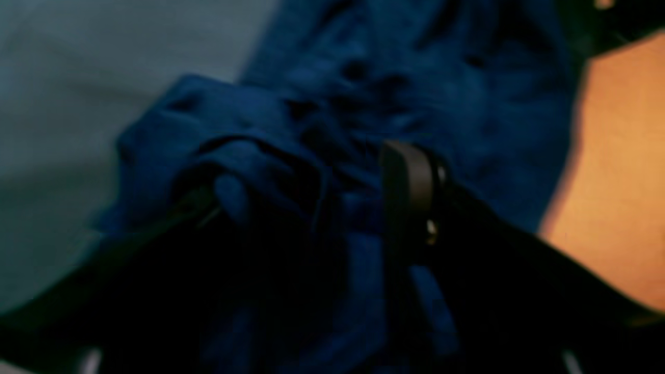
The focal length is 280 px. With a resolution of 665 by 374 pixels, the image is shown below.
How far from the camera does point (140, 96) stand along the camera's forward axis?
166 millimetres

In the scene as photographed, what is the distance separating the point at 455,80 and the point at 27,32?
0.258 meters

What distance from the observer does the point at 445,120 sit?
0.548 ft

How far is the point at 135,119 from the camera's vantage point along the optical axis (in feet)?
0.541

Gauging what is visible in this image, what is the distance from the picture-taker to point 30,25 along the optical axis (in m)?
0.161

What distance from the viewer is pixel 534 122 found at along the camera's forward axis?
0.173 meters

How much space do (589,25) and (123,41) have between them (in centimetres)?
29.8

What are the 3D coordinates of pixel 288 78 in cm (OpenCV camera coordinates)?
(-2.8, -6.3, 15.9)

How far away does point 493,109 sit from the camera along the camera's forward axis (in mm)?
178

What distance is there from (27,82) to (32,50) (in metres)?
0.019

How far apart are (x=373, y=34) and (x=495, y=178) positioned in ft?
0.370

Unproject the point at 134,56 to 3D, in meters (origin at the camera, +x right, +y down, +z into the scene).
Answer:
(-0.120, -0.079, 0.165)

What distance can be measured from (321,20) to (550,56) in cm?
13.9

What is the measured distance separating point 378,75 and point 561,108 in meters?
0.114

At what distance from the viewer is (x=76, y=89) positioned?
163 mm

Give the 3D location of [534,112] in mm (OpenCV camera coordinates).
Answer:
(121, -48, 173)

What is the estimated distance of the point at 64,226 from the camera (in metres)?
0.163

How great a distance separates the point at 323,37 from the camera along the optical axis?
16.4 centimetres
